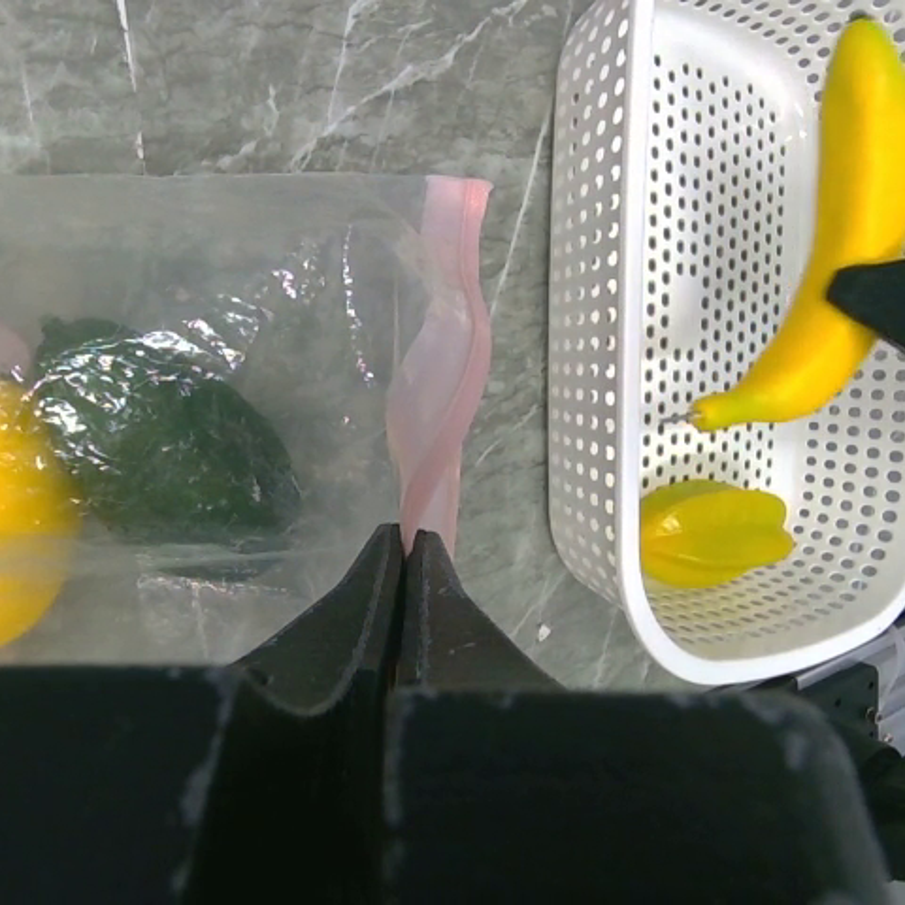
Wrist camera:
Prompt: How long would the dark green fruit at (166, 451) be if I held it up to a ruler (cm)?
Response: 10.8 centimeters

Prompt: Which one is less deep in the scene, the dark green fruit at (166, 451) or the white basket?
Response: the dark green fruit

